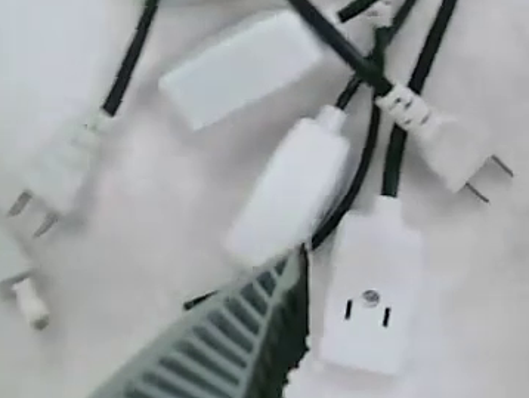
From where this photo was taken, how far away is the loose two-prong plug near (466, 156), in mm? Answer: 195
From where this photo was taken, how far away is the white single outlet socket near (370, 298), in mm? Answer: 199
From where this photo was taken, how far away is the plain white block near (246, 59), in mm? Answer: 180
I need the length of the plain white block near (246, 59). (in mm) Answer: 44
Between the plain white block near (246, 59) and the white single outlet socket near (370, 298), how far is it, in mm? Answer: 79
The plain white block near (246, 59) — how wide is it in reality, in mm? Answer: 21
